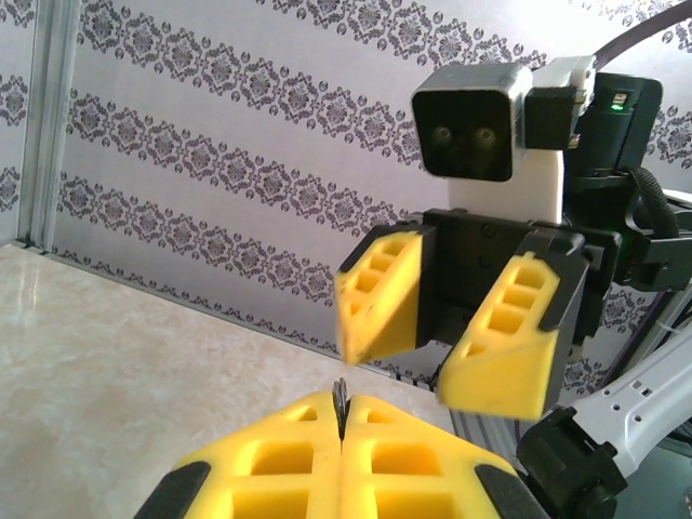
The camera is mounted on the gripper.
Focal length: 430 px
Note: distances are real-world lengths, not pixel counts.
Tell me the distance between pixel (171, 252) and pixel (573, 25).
Approx. 68.8 centimeters.
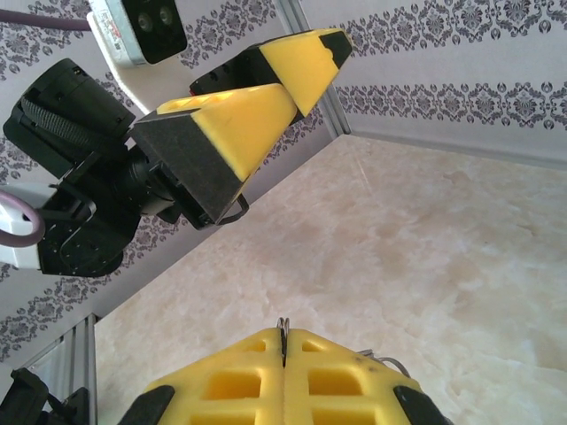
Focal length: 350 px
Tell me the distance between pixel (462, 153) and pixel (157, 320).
Approx. 61.9 centimeters.
